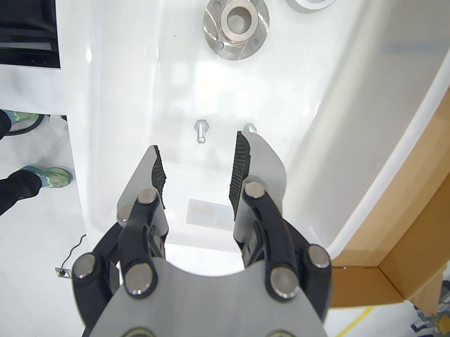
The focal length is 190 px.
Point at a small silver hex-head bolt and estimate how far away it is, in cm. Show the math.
Position in the image: (200, 130)
Edges: (201, 119), (201, 143)
Size in pixels = 143 − 119 = 24 px
True size ≈ 2.5 cm
Depth = focal length × true size ÷ size in pixels = 190 × 2.5 ÷ 24 = 19.8 cm
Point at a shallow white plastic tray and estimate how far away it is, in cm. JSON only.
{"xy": [307, 105], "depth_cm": 19.8}
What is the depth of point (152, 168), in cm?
10.5
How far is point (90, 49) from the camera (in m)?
0.171
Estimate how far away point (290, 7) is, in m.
0.160
